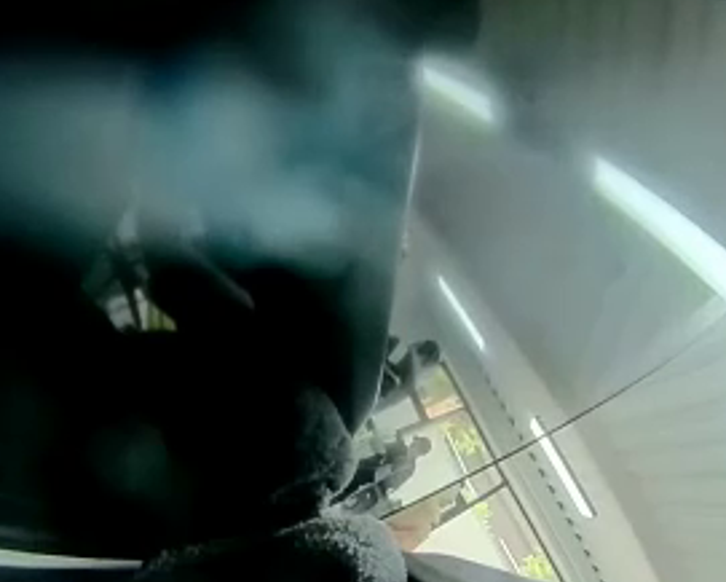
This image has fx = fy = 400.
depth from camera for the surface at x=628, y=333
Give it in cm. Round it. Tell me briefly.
The estimated depth of the surface at x=628, y=333 from the camera is 248 cm.
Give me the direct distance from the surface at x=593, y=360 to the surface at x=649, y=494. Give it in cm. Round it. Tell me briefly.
Taking depth into account, the surface at x=593, y=360 and the surface at x=649, y=494 are 133 cm apart.
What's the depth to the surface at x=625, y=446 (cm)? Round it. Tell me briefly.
The camera is separated from the surface at x=625, y=446 by 288 cm.
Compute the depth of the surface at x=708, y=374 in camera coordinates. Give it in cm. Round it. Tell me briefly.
The surface at x=708, y=374 has a depth from the camera of 200 cm.
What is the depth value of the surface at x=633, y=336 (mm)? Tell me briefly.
The z-distance from the camera to the surface at x=633, y=336 is 2443 mm.
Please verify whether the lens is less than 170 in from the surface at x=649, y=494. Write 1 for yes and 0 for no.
1
